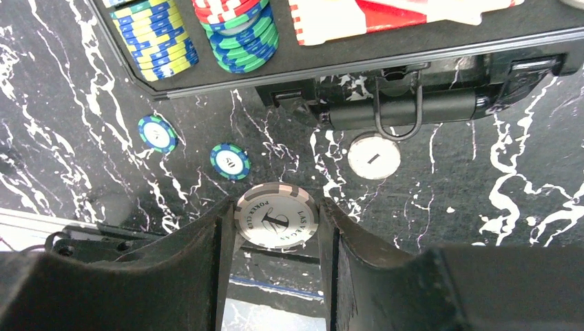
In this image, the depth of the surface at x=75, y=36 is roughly 247 mm.
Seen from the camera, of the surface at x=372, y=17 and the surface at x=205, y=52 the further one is the surface at x=205, y=52.
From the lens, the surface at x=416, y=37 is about 136 mm away.
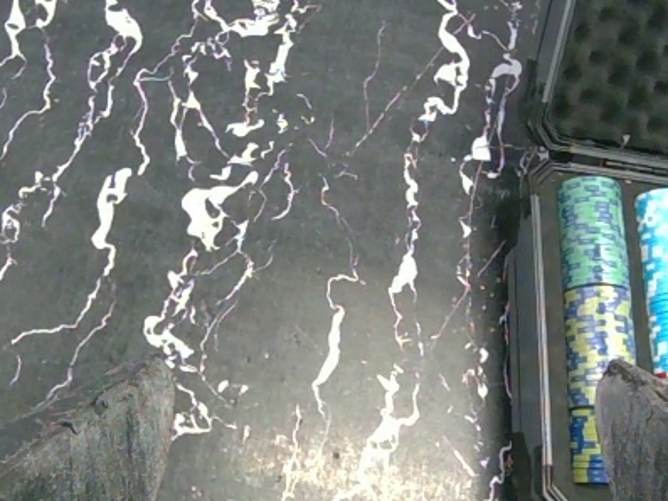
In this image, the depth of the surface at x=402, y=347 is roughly 426 mm.
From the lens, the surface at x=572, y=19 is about 433 mm away.
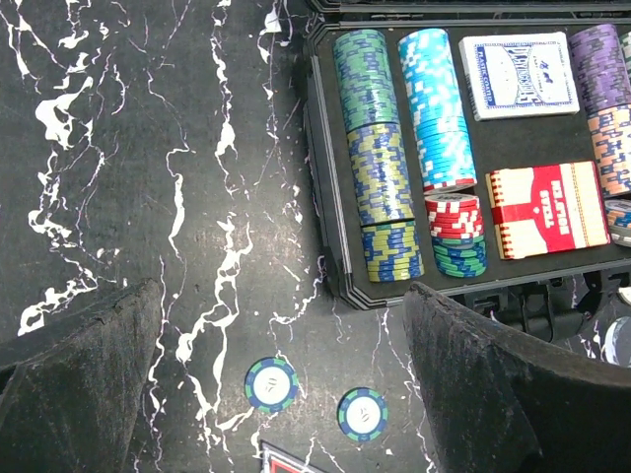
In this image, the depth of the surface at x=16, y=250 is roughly 283 mm.
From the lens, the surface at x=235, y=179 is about 330 mm away.
